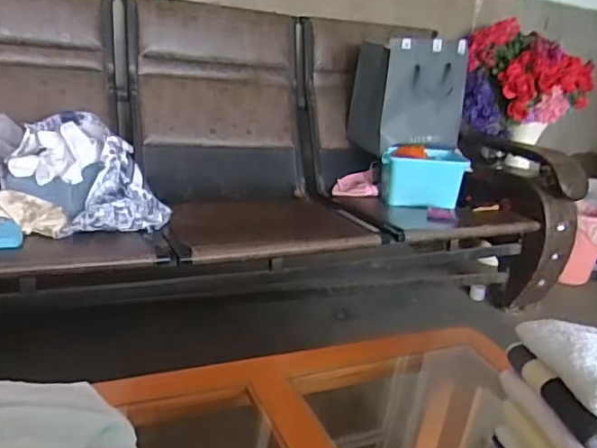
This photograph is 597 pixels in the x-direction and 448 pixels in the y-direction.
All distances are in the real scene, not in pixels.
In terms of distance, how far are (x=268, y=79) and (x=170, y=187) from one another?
47.9cm

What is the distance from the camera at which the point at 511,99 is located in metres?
2.121

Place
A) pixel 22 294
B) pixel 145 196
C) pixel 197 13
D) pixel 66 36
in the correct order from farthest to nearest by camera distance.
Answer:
pixel 197 13 > pixel 66 36 > pixel 145 196 > pixel 22 294

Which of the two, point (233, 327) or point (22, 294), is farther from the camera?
point (233, 327)

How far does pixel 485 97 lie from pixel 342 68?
0.539m

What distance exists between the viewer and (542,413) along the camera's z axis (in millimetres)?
668

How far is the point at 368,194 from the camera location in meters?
1.901

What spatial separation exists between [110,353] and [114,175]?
2.195 feet

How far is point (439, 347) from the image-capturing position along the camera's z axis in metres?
1.099

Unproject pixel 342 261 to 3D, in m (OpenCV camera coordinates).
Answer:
(0.128, 0.110, 1.692)

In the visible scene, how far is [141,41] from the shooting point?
171.7 cm

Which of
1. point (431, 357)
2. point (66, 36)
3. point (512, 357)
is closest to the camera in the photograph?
point (512, 357)

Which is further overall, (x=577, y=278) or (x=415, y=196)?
(x=577, y=278)

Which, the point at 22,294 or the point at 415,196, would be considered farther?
the point at 415,196

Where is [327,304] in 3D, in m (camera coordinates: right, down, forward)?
(0.087, 0.243, 1.765)

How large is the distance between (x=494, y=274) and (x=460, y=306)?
19.6 centimetres

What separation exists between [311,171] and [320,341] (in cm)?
54.4

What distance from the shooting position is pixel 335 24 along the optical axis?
206.9 centimetres

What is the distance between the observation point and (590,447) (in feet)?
1.961

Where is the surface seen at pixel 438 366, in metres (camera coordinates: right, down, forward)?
(0.269, 0.272, 1.107)

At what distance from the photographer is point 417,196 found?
1.832 meters

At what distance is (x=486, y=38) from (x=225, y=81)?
0.998m

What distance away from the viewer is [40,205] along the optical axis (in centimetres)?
131.8
